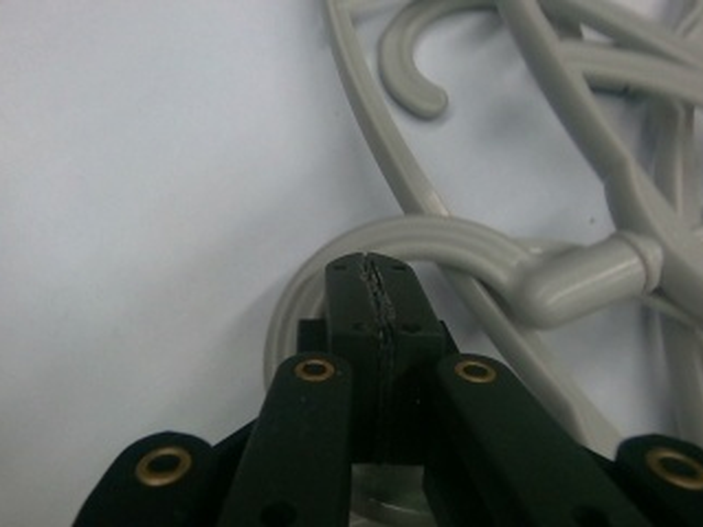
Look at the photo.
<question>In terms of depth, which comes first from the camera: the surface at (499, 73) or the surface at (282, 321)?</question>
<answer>the surface at (282, 321)</answer>
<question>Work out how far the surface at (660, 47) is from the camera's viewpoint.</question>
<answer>about 150 millimeters</answer>
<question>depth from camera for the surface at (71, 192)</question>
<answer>about 167 millimeters</answer>
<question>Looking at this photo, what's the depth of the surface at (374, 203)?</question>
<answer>about 152 millimeters</answer>
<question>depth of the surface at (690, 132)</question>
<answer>about 145 millimeters</answer>
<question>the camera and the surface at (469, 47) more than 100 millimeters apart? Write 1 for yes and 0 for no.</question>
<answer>1</answer>
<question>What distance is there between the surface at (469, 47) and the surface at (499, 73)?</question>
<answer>about 16 millimeters</answer>
